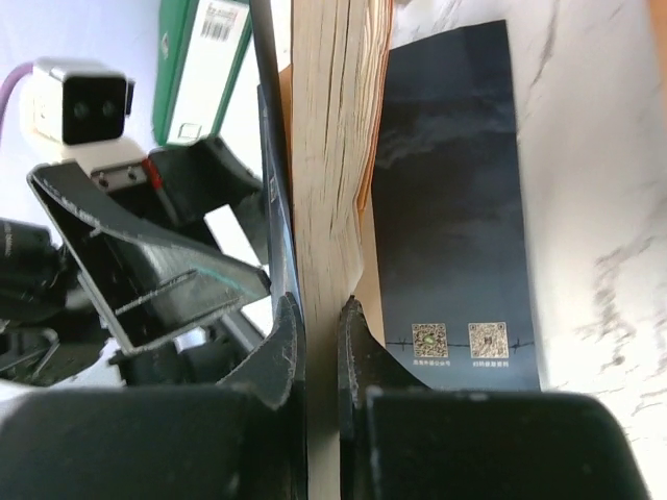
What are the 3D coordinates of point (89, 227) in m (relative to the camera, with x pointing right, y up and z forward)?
(-0.119, 0.012, 0.199)

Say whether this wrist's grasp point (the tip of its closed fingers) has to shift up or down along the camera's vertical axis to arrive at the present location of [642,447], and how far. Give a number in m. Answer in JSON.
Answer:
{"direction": "down", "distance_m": 0.067}

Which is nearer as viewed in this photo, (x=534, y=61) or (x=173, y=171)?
(x=534, y=61)

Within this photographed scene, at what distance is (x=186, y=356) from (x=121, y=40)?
0.49 m

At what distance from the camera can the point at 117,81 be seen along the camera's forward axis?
0.24 metres

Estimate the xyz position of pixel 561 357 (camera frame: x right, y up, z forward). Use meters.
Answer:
(0.116, -0.054, 0.203)

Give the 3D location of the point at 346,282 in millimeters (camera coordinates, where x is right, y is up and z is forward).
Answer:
(5, -11, 135)

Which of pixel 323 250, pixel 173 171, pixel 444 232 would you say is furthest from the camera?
pixel 173 171

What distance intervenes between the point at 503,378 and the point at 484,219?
0.294ft

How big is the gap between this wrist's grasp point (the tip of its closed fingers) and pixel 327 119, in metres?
0.07

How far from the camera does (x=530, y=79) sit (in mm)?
197

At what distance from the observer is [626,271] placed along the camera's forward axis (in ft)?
0.57

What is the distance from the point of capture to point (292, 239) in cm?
12.1

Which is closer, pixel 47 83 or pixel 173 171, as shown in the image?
pixel 47 83

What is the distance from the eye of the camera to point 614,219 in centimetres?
17.6

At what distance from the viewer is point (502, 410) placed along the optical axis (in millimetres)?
33

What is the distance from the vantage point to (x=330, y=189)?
0.13 metres

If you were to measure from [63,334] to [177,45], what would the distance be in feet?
0.96

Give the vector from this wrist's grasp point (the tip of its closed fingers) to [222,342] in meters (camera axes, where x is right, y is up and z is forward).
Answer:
(-0.149, -0.105, 0.414)

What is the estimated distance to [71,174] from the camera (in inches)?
7.74

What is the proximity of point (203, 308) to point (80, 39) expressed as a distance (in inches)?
24.07

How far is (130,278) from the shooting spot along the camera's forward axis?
206 millimetres

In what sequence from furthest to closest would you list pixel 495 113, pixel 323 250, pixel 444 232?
1. pixel 444 232
2. pixel 495 113
3. pixel 323 250

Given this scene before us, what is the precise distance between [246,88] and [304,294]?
1.254ft

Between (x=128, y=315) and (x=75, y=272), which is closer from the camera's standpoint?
(x=128, y=315)

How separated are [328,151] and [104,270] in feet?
0.45

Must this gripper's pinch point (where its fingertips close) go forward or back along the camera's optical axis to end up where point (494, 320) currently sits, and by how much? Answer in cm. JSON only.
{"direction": "forward", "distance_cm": 7.6}
